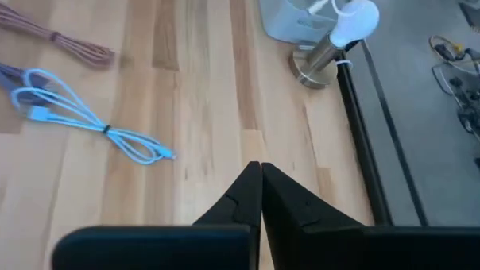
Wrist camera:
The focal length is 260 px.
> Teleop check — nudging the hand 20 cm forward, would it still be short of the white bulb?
yep
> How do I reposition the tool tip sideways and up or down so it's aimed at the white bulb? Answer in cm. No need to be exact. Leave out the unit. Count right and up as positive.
(17, 7)
